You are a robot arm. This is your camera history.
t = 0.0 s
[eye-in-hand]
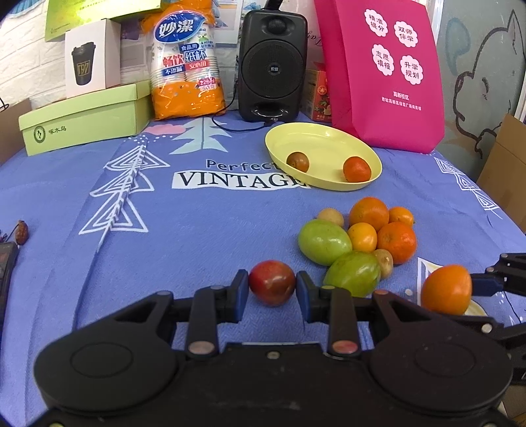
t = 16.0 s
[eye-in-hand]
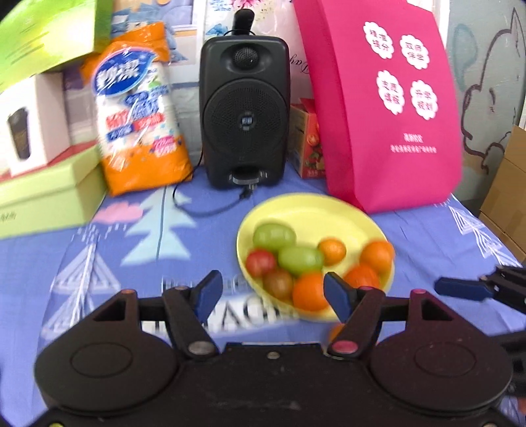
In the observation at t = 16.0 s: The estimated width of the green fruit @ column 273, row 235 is 1.8 inches.
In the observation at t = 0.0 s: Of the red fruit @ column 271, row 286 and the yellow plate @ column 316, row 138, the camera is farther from the yellow plate.
